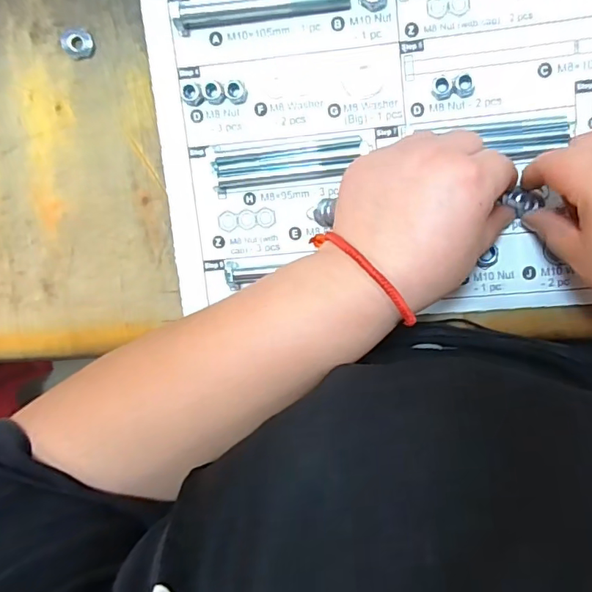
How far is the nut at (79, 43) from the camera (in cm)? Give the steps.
Edges: (59, 43), (95, 43)
Physical size ≈ 2.4 cm
Size in pixels = 95 - 59 = 36 px
Focal length ≈ 500 px
Distance = focal length * physical size / size in pixels = 500 * 2.4 / 36 = 33.3 cm
